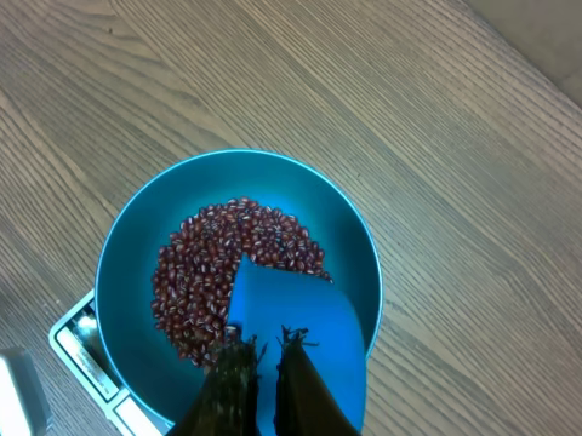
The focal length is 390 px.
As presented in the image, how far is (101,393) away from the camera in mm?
294

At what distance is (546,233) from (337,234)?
210 mm

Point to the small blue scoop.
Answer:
(295,316)

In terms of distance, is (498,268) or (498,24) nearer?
(498,268)

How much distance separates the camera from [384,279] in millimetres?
338

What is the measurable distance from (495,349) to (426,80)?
245mm

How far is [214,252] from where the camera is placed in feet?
0.92

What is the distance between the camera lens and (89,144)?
0.34 meters

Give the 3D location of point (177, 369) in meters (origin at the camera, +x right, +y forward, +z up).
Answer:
(-0.076, 0.261, -0.102)

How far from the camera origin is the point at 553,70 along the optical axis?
374 mm

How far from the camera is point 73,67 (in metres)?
0.35

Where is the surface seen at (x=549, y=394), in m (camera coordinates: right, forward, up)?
(0.214, 0.333, -0.146)

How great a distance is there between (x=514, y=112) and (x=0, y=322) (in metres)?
0.48

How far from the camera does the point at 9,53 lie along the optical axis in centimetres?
34.4

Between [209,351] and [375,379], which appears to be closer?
[209,351]

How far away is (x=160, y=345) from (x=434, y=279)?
8.96 inches

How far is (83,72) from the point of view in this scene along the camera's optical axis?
1.136ft

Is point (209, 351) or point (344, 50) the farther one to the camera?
point (344, 50)
